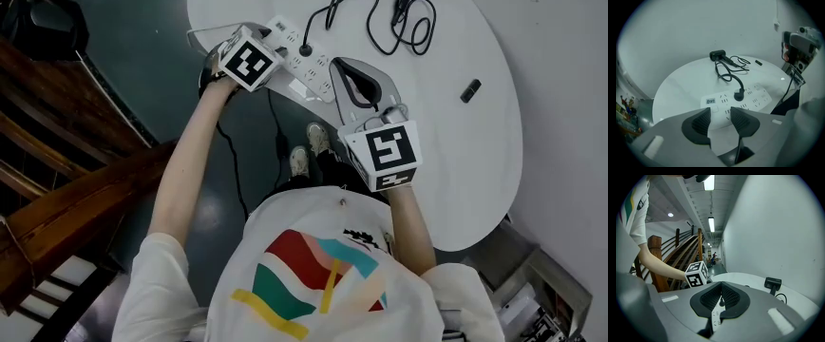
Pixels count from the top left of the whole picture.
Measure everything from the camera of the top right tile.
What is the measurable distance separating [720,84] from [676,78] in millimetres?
296

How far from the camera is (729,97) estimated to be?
4.83 inches

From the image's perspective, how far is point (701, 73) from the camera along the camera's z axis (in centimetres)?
27.0

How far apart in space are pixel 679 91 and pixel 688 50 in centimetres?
40.2

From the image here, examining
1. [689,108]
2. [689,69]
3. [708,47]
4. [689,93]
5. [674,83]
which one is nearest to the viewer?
[689,108]

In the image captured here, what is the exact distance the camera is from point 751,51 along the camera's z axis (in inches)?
18.44

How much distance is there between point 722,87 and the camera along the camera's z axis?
0.196 m

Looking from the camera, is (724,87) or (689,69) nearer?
(724,87)

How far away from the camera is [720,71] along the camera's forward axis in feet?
0.890

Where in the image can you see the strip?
[753, 96]

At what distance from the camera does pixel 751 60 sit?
395 mm

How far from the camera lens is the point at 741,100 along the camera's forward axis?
0.119 meters

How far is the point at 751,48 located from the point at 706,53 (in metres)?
0.520

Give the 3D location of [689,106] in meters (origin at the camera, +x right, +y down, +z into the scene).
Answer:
(-0.106, 0.083, 0.146)

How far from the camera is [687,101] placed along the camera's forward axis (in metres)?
0.159

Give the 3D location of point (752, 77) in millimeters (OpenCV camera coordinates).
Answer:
(169, -30, 234)

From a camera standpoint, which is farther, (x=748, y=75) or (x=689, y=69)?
(x=689, y=69)

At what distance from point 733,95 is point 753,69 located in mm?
289
